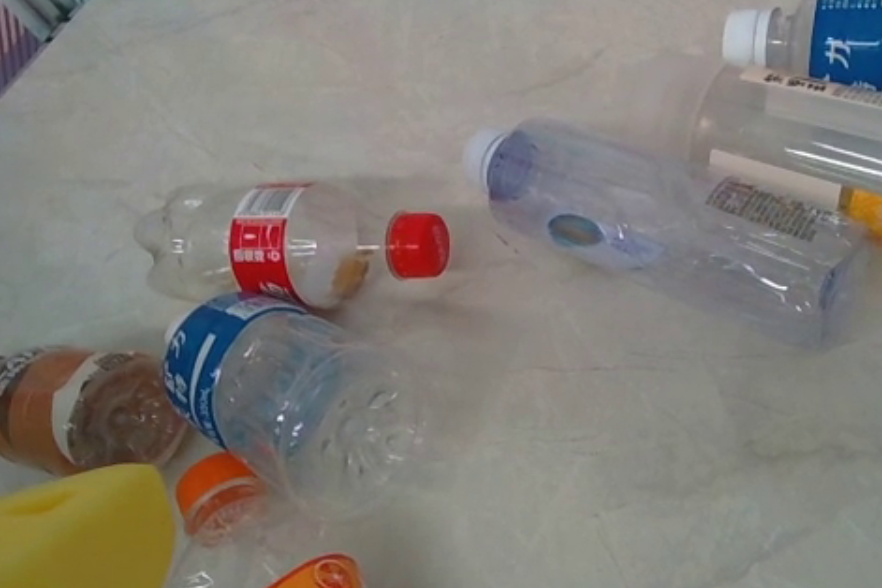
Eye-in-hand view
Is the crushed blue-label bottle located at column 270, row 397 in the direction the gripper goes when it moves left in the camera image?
Yes.
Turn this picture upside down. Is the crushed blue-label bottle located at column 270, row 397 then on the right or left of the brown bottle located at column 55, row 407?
Left.
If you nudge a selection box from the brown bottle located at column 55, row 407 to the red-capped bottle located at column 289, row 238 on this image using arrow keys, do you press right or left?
Right.
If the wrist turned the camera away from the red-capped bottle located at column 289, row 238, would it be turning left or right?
Right.
